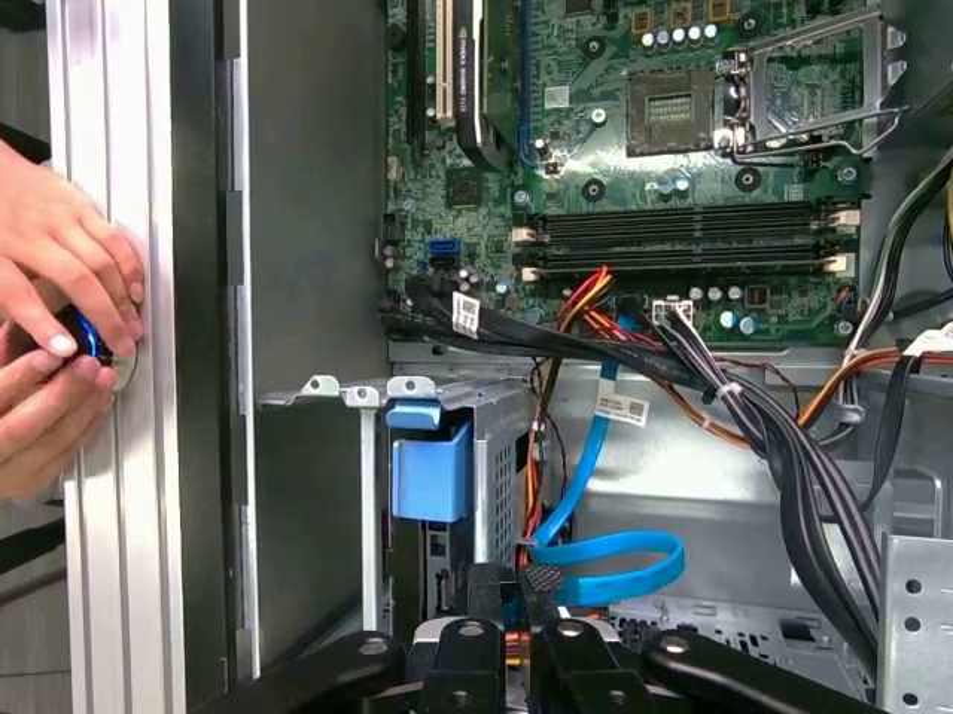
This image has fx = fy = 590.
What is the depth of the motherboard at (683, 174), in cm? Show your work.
True size ≈ 24.3 cm
Opposite edges: (387, 174), (867, 174)
Apparent size = 867 - 387 = 480 px
Depth = focal length * true size / apparent size = 590 * 24.3 / 480 = 29.9 cm
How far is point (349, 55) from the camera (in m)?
0.300
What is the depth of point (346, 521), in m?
0.307
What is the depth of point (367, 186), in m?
0.323
